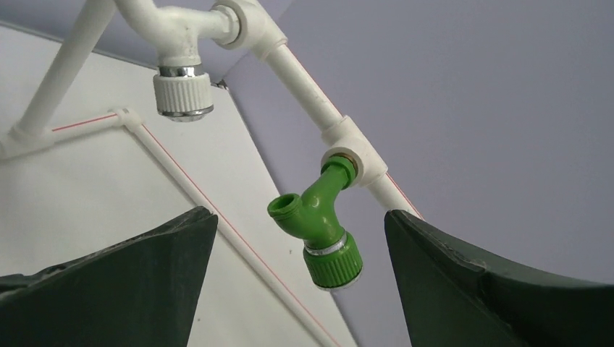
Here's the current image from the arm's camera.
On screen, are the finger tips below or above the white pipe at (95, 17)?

below

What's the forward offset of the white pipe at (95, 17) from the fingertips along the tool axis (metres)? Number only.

0.244

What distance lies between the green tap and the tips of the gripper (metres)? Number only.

0.037

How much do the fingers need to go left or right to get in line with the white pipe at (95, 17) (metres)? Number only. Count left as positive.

0.214

